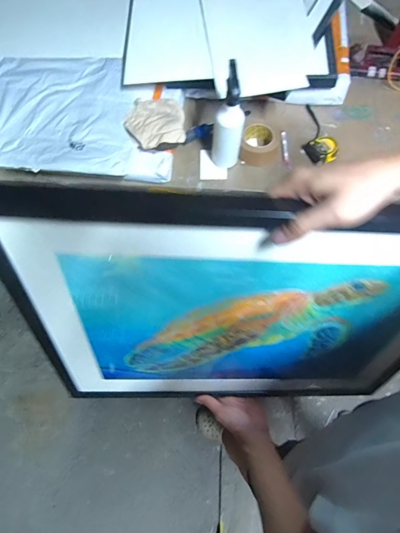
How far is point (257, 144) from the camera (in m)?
0.82
